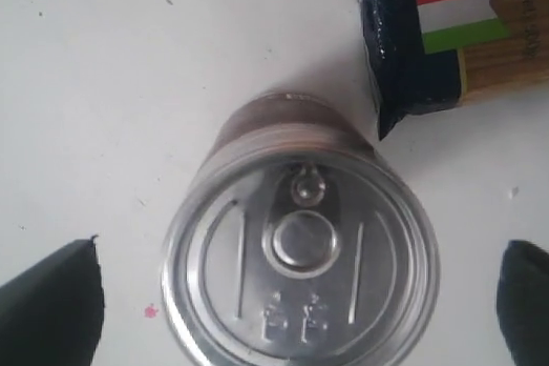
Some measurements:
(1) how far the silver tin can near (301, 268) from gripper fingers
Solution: 21 millimetres
